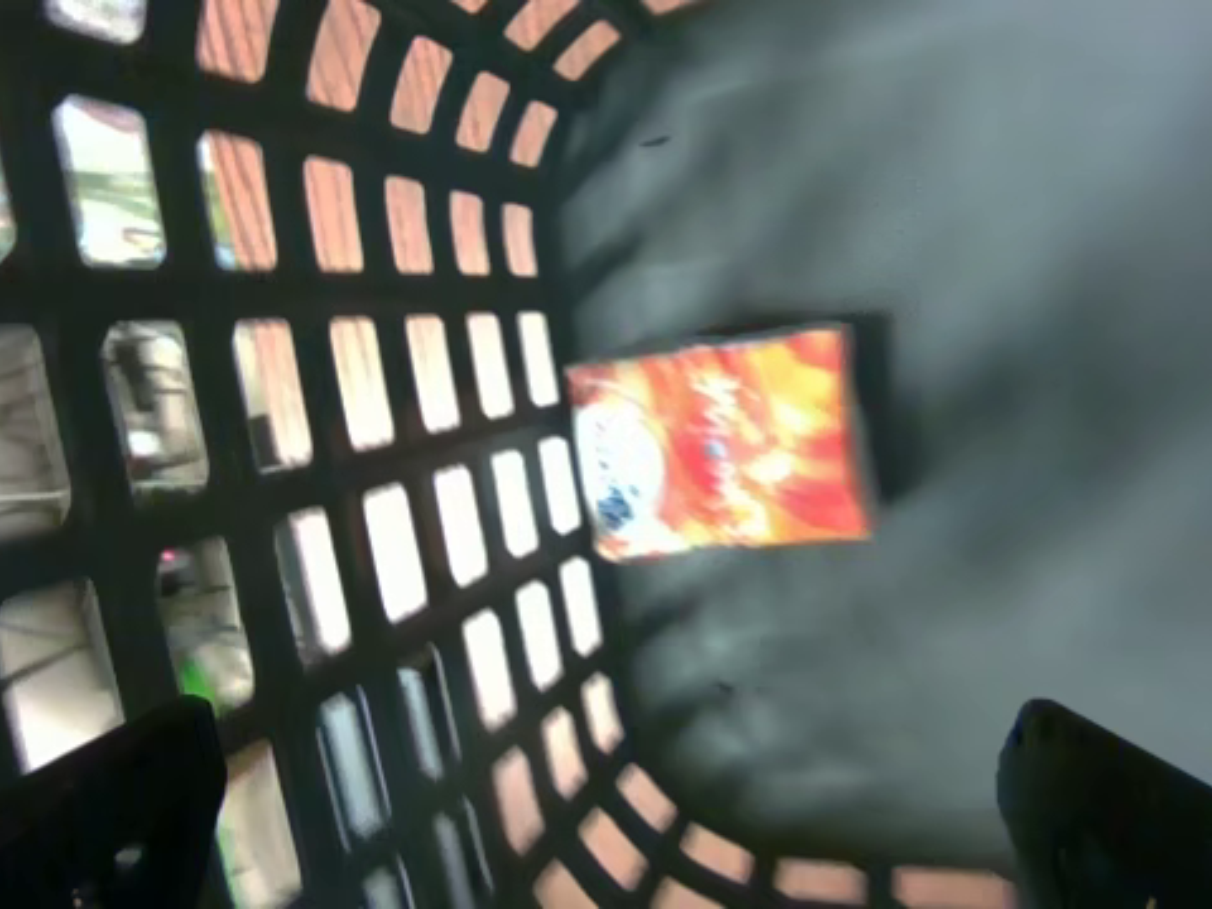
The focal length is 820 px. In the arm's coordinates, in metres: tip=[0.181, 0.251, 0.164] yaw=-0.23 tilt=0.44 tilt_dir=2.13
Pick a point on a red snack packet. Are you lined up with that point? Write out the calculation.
Red snack packet: at (718, 455)
Where the gripper would land: (752, 523)
Error right in the image ~ -0.009 m
Error up in the image ~ 0.016 m
Image right, in the arm's axes = (cos(yaw), sin(yaw)) = (cos(-0.23), sin(-0.23)) = (0.974, -0.228)
Image up, in the arm's axes = (-sin(yaw), cos(yaw)) = (0.228, 0.974)
Move = error right * image right + error up * image up = -0.009 * (0.974, -0.228) + 0.016 * (0.228, 0.974) = (-0.005, 0.018) m
Target = tip + move = (0.181, 0.251) + (-0.005, 0.018) = (0.176, 0.269) m
Distance to move = sqrt((-0.005)**2 + 0.018**2) = 0.019 m
Lined up (within 0.02 m)? 0.019 < 0.02, so yes
